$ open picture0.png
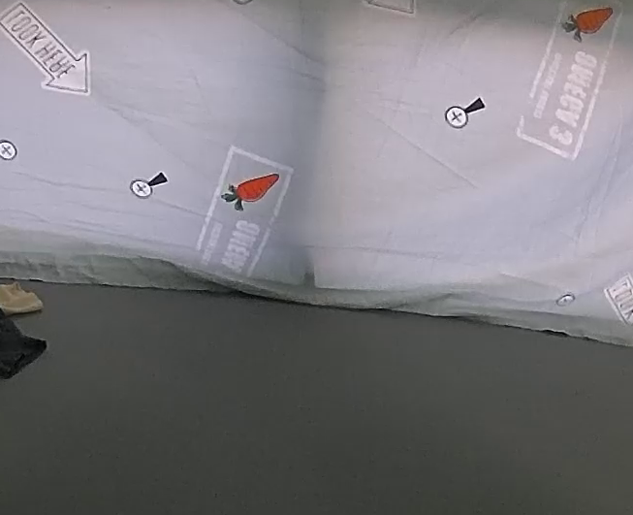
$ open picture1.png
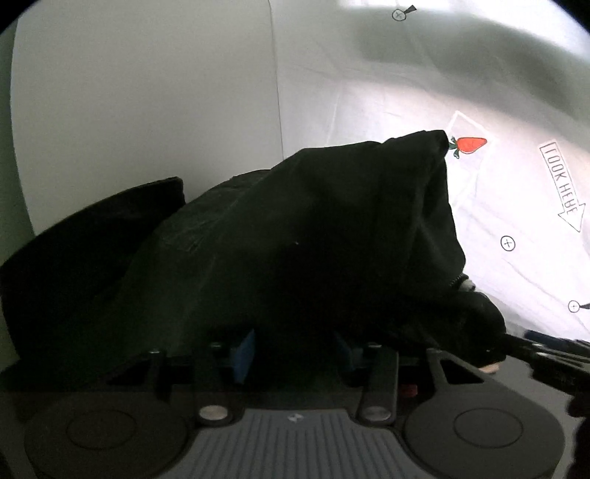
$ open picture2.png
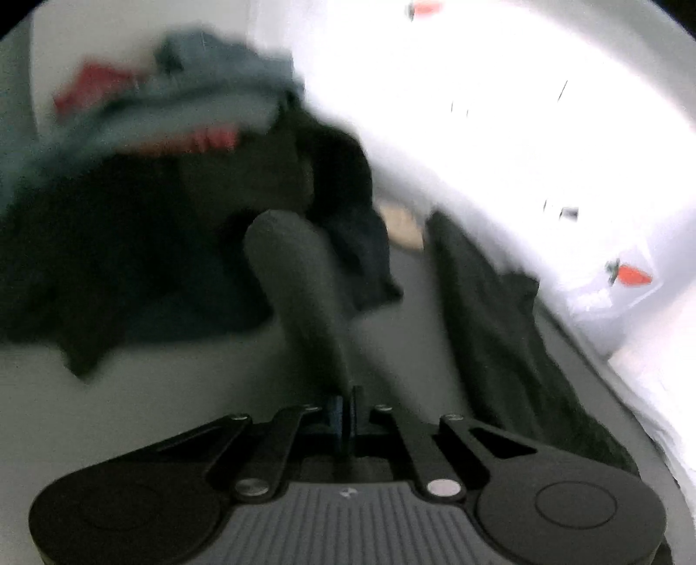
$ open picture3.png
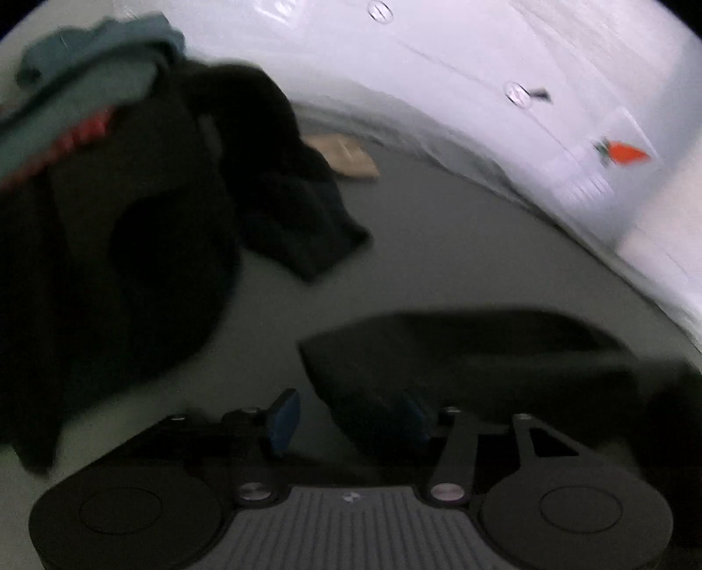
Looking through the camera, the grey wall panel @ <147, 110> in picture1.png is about 0.323 meters away.
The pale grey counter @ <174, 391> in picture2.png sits 0.221 meters from the camera.
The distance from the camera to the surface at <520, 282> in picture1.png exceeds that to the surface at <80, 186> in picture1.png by 0.112 meters.
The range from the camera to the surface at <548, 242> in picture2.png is 0.432 meters.
